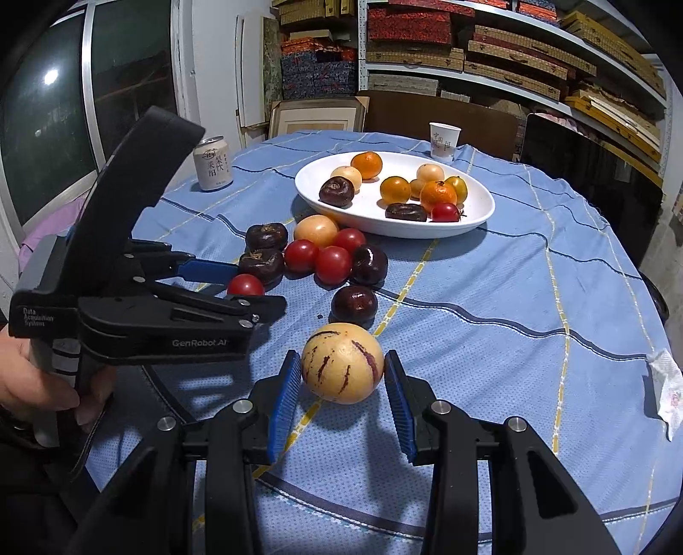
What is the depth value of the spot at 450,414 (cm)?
approx. 7.1 cm
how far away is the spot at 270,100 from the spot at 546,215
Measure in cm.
approx. 177.7 cm
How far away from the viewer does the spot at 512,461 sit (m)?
approx. 0.049 m
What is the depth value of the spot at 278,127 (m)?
approx. 1.422 m
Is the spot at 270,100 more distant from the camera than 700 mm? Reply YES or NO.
YES
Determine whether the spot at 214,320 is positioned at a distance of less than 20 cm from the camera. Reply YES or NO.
YES
